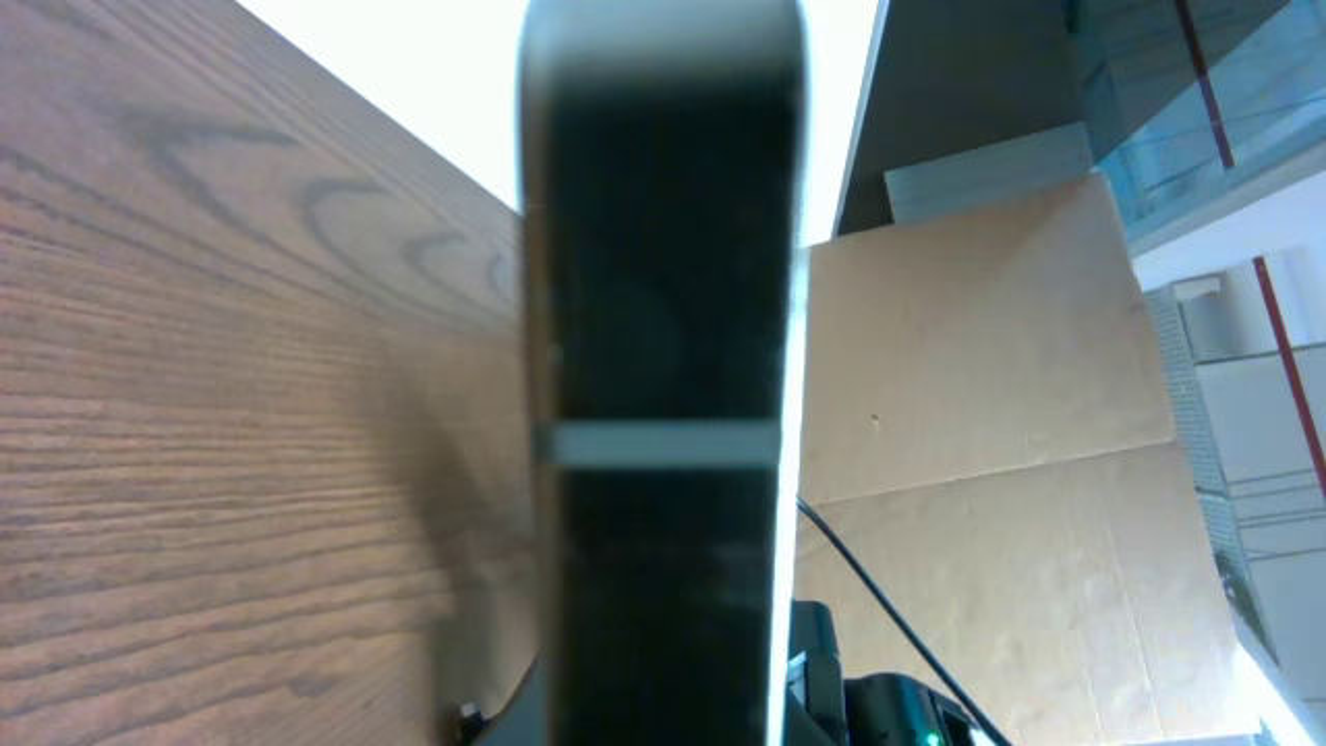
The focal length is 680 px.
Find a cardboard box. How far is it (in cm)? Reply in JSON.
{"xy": [997, 479], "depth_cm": 100.6}
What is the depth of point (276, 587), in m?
0.296
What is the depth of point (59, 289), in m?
0.230
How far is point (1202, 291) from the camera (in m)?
2.996
